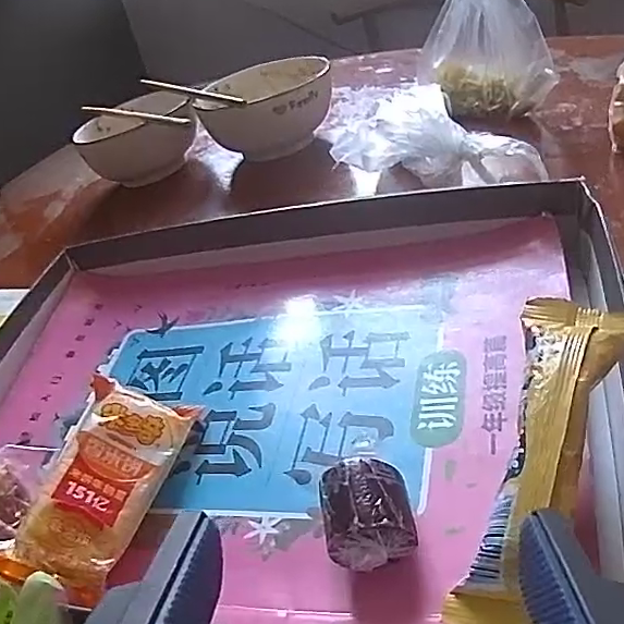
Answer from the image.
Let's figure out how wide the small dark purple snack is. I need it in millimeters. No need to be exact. 27 mm.
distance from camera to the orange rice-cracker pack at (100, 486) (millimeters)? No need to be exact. 224 mm.
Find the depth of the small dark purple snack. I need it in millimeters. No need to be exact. 190 mm.
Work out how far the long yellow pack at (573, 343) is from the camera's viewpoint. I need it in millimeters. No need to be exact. 206 mm.
